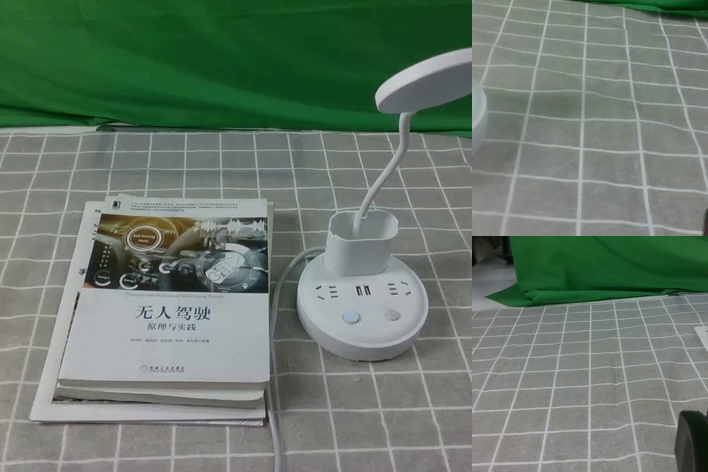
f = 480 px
distance the spot at pixel (545, 118) and the grey coffee tablecloth at pixel (670, 129)
Use cm. No need to be exact. -> Approximately 11 centimetres.
Which is closer to where the photo was taken from, the spot at pixel (476, 216) or the grey coffee tablecloth at pixel (670, 129)? -> The spot at pixel (476, 216).
what depth is the spot at pixel (545, 118) at
Use cm. No need to be exact. -> Approximately 41 centimetres.
